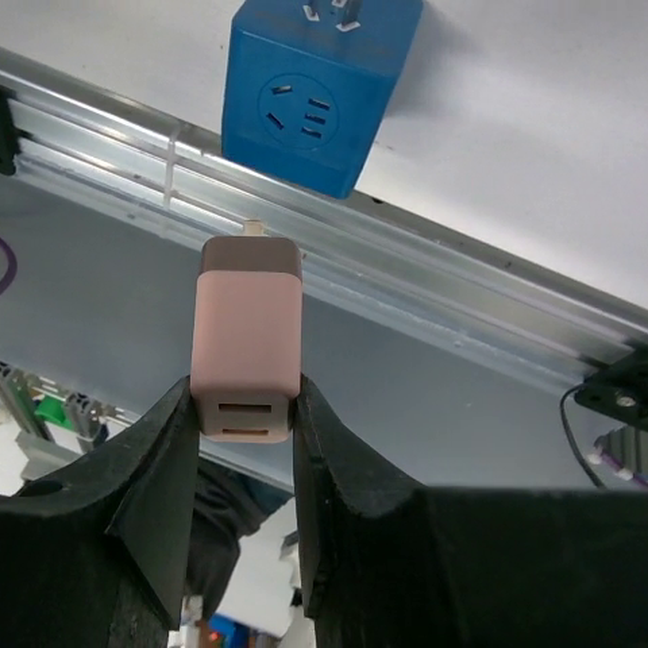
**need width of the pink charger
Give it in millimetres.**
About 26mm

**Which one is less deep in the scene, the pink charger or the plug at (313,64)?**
The pink charger

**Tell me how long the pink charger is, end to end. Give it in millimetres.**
About 55mm

